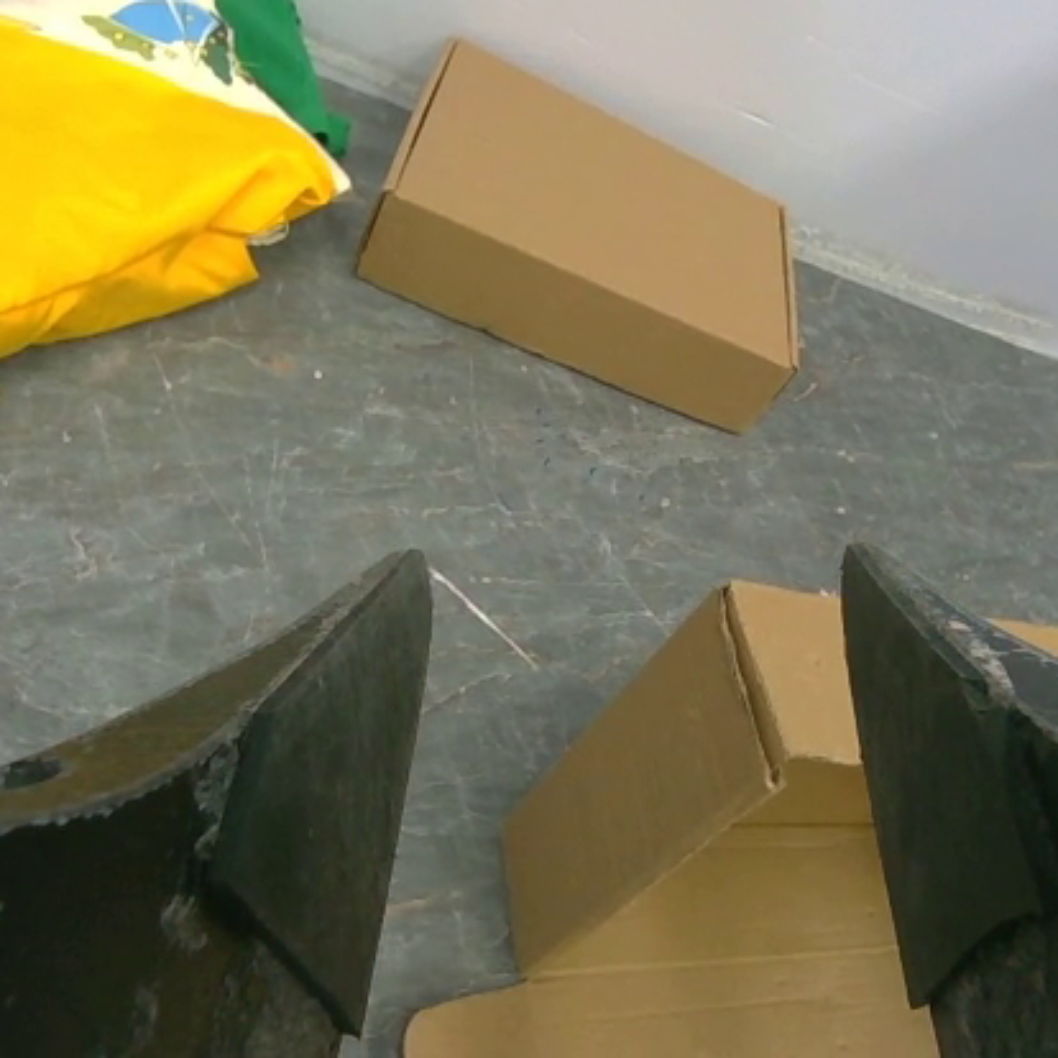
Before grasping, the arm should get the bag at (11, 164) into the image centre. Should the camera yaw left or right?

left

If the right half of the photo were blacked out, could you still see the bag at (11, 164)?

yes

